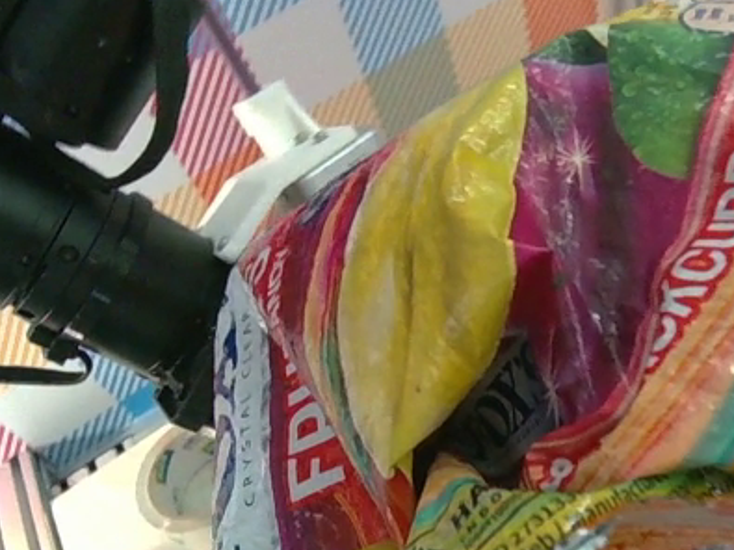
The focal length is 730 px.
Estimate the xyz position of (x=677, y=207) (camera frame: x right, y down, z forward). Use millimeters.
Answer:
(31, -7, 72)

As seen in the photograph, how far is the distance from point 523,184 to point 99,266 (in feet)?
0.66

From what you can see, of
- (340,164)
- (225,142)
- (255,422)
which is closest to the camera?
(255,422)

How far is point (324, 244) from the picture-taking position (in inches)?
3.78

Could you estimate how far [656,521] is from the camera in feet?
0.21

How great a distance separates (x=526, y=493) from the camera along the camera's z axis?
64 millimetres

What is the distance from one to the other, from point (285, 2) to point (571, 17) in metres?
0.31

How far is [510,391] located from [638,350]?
0.01m

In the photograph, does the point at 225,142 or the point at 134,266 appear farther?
the point at 225,142

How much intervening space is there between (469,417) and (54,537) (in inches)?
25.48

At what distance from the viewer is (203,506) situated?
1.907ft

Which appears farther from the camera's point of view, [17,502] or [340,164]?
[17,502]

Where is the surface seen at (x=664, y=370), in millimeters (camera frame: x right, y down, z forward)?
(27, 9, 65)

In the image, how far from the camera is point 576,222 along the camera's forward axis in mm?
74

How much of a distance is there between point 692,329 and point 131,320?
22.0cm

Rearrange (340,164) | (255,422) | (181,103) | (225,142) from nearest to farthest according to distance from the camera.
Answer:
(255,422)
(181,103)
(340,164)
(225,142)

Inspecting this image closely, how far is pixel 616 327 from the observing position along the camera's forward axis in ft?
0.23

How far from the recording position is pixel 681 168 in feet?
0.24

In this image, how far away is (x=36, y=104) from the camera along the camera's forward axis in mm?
222

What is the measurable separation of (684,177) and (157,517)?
551 millimetres

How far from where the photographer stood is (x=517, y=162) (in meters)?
0.08

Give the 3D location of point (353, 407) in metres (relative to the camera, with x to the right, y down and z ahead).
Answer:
(-0.001, 0.015, 0.080)

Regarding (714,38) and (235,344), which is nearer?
(714,38)
